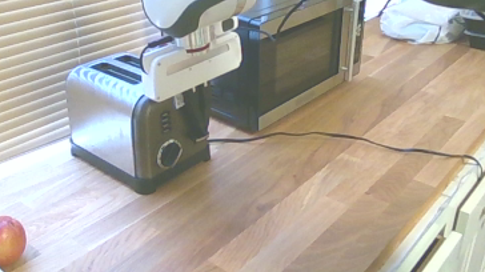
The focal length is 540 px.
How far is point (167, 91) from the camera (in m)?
0.875
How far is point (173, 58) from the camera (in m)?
0.865
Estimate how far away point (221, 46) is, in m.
0.936
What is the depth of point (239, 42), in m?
0.952
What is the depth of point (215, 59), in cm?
93.1
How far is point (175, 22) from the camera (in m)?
0.715
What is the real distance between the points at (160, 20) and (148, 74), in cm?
14.6
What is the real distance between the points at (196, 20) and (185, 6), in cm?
3.1
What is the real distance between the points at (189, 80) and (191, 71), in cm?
1.6
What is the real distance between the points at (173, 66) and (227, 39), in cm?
11.4
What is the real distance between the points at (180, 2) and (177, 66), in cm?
19.6
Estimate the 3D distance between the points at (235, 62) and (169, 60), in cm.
14.7
